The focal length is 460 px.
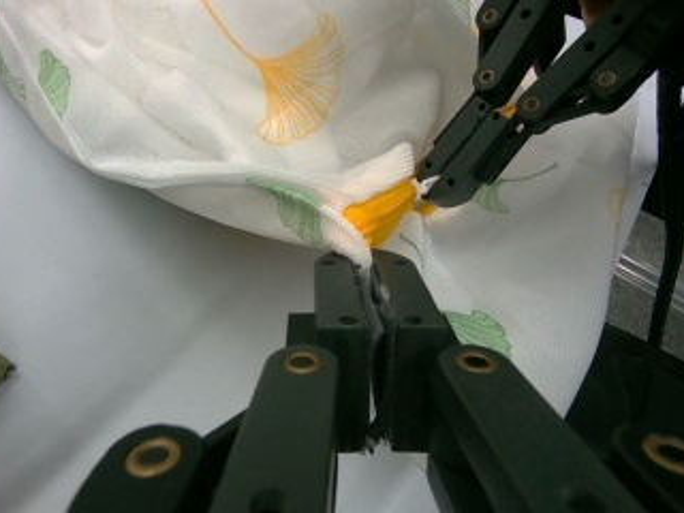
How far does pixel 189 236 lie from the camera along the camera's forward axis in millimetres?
208

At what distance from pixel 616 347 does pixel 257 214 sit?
12.31 inches

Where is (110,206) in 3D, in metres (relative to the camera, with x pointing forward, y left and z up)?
(0.209, 0.107, 0.023)

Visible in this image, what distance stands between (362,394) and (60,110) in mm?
153

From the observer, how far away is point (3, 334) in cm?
16.4

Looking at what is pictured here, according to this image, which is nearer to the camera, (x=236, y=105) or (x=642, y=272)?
(x=236, y=105)

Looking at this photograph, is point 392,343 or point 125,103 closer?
point 392,343

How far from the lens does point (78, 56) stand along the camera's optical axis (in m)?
0.162

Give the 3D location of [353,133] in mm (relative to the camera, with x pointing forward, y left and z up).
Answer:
(171, -4, 45)

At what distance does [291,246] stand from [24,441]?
12.6cm

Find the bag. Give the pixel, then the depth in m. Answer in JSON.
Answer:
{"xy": [191, 97], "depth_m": 0.149}

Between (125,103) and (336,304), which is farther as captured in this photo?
(125,103)

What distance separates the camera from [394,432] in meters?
0.079

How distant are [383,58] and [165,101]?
0.273 feet

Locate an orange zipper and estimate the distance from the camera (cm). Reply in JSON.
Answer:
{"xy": [381, 212], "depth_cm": 14.1}

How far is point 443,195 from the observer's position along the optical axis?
171 millimetres

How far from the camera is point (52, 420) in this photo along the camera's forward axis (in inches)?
5.96

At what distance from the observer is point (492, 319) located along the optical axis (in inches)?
7.62

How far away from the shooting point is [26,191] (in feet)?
0.668
